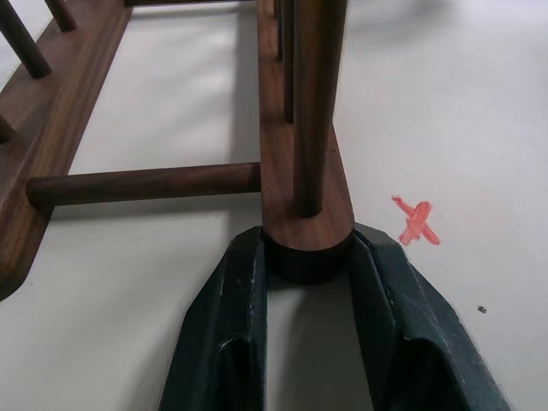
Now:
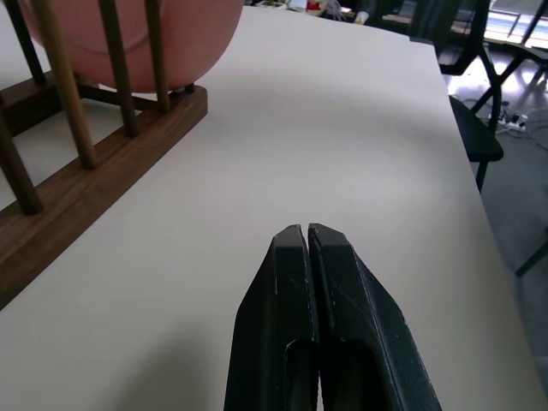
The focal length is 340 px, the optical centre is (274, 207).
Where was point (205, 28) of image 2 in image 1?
out of view
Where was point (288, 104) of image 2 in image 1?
out of view
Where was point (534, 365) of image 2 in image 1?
out of view
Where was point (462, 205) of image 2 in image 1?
out of view
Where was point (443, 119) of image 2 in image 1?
out of view
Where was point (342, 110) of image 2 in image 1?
out of view
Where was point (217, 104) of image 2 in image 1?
out of view
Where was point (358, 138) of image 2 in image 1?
out of view
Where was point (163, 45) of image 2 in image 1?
out of view
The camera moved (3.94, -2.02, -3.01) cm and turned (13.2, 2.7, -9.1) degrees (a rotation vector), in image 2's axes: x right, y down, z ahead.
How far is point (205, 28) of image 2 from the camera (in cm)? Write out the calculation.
Same point in image 1: out of view, so can't triangulate
Depth: about 21.1 cm
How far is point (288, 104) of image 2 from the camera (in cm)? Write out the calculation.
Same point in image 1: out of view, so can't triangulate
Depth: about 30.5 cm
